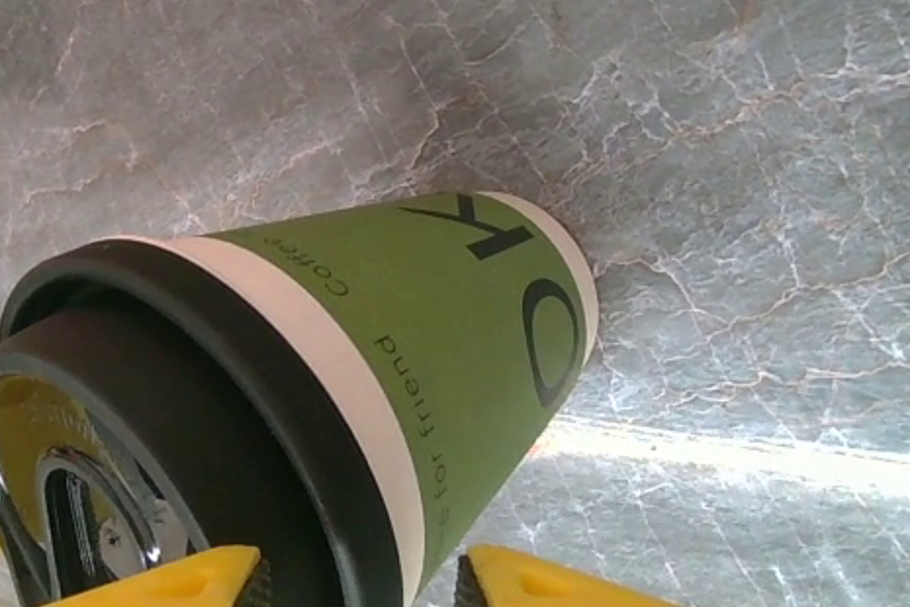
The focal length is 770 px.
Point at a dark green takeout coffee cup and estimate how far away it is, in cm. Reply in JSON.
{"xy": [316, 390], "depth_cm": 10.7}
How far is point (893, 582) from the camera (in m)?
0.168
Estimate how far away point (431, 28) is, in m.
0.198
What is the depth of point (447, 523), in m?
0.125
